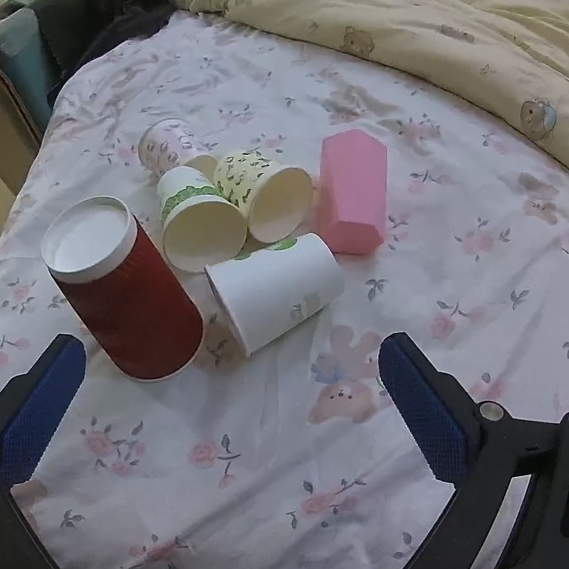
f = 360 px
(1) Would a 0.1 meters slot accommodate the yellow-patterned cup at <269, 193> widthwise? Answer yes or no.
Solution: Yes
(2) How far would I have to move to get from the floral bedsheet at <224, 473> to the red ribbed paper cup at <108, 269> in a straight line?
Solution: The straight-line distance between the floral bedsheet at <224, 473> and the red ribbed paper cup at <108, 269> is 0.152 meters.
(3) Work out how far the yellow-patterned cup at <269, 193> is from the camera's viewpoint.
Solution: From where the picture was taken, the yellow-patterned cup at <269, 193> is about 0.285 meters away.
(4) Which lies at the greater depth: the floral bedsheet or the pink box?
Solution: As for the floral bedsheet and the pink box, the farther away is the pink box.
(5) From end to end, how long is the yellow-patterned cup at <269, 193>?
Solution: The object referred to as the yellow-patterned cup at <269, 193> is roughly 0.084 meters long.
